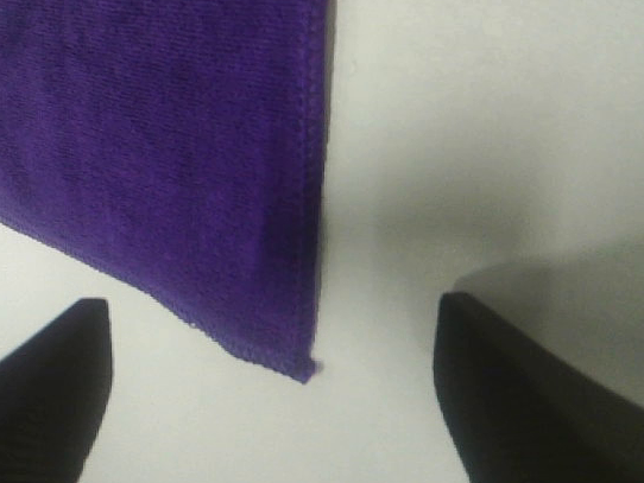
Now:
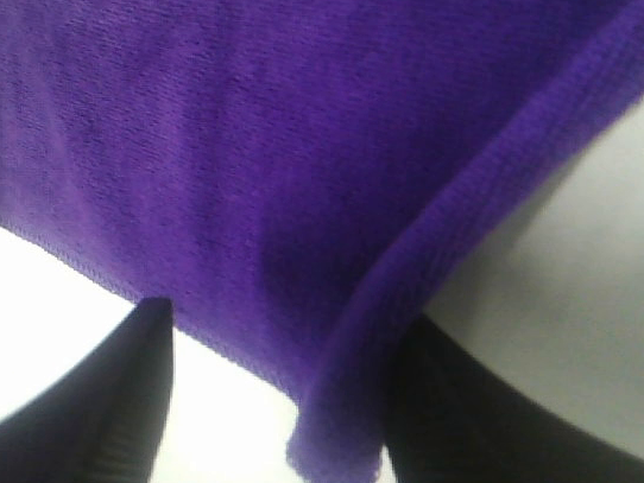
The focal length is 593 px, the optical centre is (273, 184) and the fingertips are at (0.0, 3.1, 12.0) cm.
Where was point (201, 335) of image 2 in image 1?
[74, 252]
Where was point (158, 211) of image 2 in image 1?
[37, 159]
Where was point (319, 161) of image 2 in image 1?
[125, 102]
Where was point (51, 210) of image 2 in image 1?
out of view
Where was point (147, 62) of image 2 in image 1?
[15, 41]
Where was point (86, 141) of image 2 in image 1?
out of view
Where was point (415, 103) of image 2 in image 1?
[168, 50]
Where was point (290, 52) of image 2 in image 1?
[95, 22]
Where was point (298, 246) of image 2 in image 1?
[124, 168]
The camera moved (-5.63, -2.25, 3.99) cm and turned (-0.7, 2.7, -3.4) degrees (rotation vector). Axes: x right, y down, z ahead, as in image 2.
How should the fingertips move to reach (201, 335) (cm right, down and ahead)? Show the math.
In image 1: (74, 252)
Lens distortion: small
Corrected for the turn = (74, 252) rotated by (0.7, -2.7, 3.4) degrees = (39, 233)
Disparity in x = 39 − 201 = -162 px
Pixels from centre = 39 − 273 = -234 px
Depth = (focal length × move right − pixels from centre × move ahead) / disparity = (593 × (-5.63) − (-234) × 3.99) / (-162) = (-3338.59 − (-933.66)) / (-162) = -2404.93 / (-162) = 14.8 cm
Right of the camera = (x − centre x) × depth / focal length = (201 − 273) × 14.8 / 593 = -1.8 cm
Down from the camera = (y − centre y) × depth / focal length = (335 − 184) × 14.8 / 593 = 3.8 cm
From the fingertips = (right, down, depth) − fingertips = (-1.8, 3.8, 14.8) − (0.0, 3.1, 12.0) = (-1.8, 0.7, 2.8) cm
Between the fingers? no
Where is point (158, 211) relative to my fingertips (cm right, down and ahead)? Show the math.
In image 1: (37, 159)
Lens distortion: small
Corrected for the turn = (37, 159) rotated by (0.7, -2.7, 3.4) degrees = (6, 136)
Disparity in x = 6 − 158 = -152 px
Pixels from centre = 6 − 273 = -267 px
Depth = (focal length × move right − pixels from centre × move ahead) / disparity = (593 × (-5.63) − (-267) × 3.99) / (-152) = (-3338.59 − (-1065.33)) / (-152) = -2273.26 / (-152) = 15.0 cm
Right of the camera = (x − centre x) × depth / focal length = (158 − 273) × 15.0 / 593 = -2.9 cm
Down from the camera = (y − centre y) × depth / focal length = (211 − 184) × 15.0 / 593 = 0.7 cm
From the fingertips = (right, down, depth) − fingertips = (-2.9, 0.7, 15.0) − (0.0, 3.1, 12.0) = (-2.9, -2.4, 3.0) cm
Between the fingers? no
